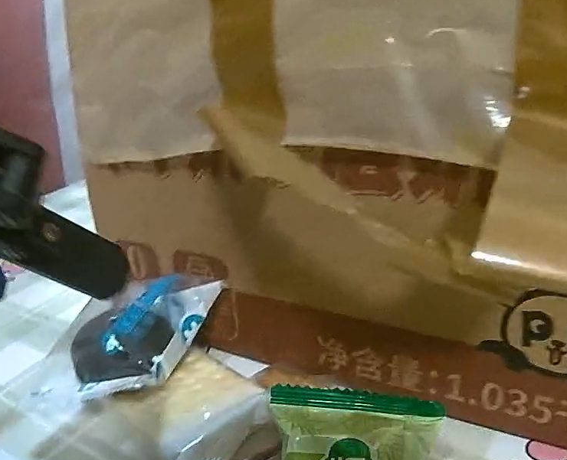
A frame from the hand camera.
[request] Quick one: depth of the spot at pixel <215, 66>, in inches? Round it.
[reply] 8
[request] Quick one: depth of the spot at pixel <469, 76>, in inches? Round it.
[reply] 6
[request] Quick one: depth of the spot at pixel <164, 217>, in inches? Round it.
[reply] 10
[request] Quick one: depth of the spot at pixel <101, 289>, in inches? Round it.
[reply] 6
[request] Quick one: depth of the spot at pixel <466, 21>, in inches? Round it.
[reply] 6
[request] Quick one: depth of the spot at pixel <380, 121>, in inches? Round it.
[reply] 7
